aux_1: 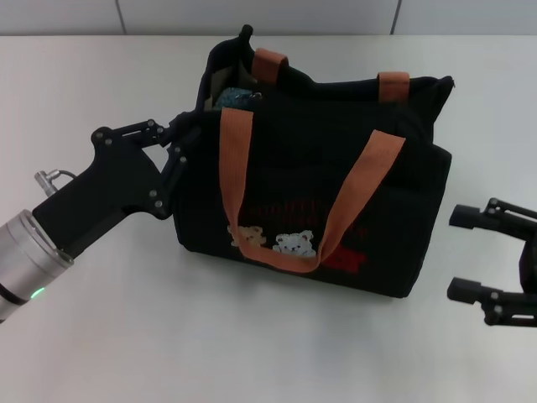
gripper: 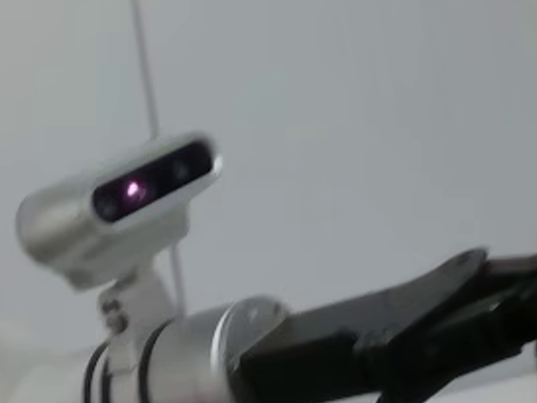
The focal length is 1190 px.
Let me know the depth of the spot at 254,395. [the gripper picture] 52.4 cm.
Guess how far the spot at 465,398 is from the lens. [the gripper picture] 99.5 cm.
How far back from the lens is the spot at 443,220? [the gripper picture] 97.6 cm.
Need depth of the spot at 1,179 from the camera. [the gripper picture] 89.0 cm.
